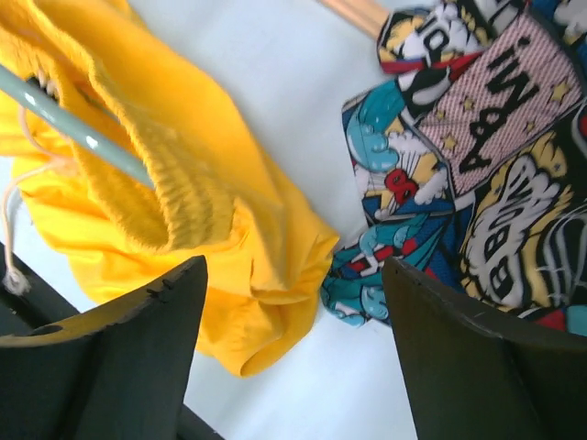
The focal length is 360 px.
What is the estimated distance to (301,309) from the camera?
0.329 metres

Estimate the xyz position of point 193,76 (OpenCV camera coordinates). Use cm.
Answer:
(-9.9, -14.0, 34.2)

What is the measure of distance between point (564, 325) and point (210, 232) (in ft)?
0.623

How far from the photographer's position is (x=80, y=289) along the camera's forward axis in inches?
14.51

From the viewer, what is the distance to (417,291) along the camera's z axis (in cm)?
10.6

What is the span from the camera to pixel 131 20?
38.2 cm

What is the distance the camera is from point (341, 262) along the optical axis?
1.143ft

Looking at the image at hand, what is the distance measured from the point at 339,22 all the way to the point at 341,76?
0.215 ft

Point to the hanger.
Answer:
[73,128]

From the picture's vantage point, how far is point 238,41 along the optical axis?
1.317 feet

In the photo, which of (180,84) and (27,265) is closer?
(180,84)

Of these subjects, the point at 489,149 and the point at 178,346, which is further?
the point at 489,149

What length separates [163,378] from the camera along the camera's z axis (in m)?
0.102

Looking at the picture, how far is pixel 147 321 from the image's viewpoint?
3.58 inches

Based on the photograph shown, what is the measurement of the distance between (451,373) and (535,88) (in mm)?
287

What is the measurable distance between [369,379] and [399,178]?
0.206 metres

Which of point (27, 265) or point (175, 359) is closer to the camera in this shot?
point (175, 359)

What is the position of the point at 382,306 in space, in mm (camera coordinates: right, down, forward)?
(77, 76, 322)

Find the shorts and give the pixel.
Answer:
[229,237]
